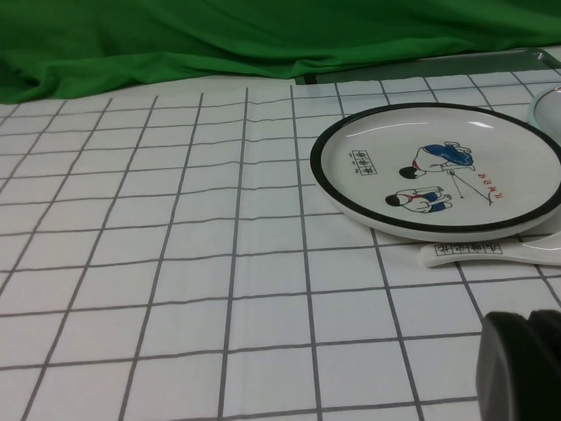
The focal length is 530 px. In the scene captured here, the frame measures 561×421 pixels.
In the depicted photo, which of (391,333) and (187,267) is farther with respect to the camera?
(187,267)

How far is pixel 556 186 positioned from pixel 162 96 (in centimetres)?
39.8

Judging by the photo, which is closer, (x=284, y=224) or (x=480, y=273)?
(x=480, y=273)

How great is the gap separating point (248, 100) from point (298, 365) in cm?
34.4

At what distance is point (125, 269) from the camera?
0.348 meters

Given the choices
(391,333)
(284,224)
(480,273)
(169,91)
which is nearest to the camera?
(391,333)

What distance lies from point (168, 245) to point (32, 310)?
0.089 metres

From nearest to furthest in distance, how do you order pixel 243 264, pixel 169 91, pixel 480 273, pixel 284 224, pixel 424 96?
1. pixel 480 273
2. pixel 243 264
3. pixel 284 224
4. pixel 424 96
5. pixel 169 91

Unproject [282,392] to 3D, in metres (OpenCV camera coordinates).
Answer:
(0.001, 0.091, 0.262)

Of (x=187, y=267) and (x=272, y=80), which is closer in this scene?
(x=187, y=267)

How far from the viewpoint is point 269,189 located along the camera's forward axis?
0.413 m

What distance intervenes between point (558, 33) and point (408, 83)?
209 mm

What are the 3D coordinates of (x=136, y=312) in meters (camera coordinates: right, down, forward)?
(-0.084, 0.060, 0.316)

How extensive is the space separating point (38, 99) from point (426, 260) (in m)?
0.463

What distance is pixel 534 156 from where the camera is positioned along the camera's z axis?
0.398 m

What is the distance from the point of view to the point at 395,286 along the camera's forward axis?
12.43 inches

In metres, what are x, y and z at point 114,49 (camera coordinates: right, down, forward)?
(-0.180, -0.175, 0.596)

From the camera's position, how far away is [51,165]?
469mm

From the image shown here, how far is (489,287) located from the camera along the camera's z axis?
30.8 centimetres

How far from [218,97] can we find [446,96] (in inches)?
9.29

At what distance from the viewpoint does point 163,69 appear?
0.606m

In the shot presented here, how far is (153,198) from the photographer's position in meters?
0.415

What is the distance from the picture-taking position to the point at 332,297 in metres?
0.312
